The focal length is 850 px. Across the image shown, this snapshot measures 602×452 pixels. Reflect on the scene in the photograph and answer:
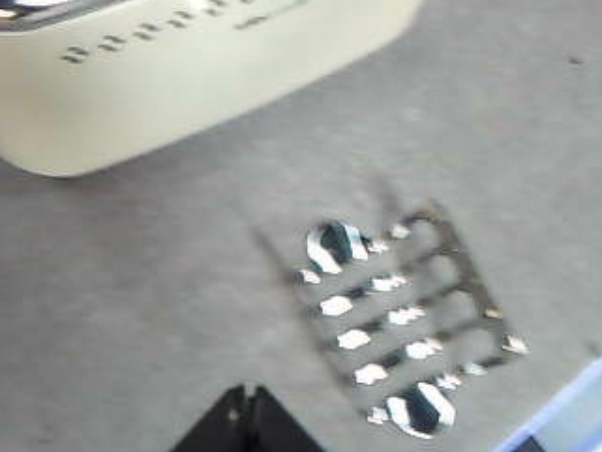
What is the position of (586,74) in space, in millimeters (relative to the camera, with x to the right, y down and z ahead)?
(160, -86, 496)

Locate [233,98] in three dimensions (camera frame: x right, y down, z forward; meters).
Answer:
(-0.032, -0.061, 0.408)

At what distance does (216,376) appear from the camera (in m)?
0.418

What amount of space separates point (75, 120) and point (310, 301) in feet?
0.509

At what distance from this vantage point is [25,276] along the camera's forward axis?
0.415 metres

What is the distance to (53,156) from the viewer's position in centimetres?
38.1

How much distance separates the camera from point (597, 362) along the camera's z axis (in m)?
0.454

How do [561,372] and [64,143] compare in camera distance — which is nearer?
[64,143]

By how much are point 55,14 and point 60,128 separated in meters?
0.090

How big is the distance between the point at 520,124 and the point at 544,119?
15 millimetres

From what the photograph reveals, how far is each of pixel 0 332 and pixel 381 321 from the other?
19.0 cm

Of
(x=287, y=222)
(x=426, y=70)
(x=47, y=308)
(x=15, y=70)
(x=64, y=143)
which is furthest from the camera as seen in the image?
(x=426, y=70)

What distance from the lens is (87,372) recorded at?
1.338ft

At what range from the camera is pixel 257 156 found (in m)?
0.451

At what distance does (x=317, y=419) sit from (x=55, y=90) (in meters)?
0.207

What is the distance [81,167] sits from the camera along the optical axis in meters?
0.403

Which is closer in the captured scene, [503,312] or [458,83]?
[503,312]

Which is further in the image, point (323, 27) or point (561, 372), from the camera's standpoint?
point (561, 372)

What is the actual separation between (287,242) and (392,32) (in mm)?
122

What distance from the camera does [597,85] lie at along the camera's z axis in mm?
495

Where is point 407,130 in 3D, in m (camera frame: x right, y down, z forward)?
(0.058, -0.052, 0.470)

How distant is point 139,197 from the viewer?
43.4 cm

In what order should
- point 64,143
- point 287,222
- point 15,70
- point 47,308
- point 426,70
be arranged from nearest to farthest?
1. point 15,70
2. point 64,143
3. point 47,308
4. point 287,222
5. point 426,70
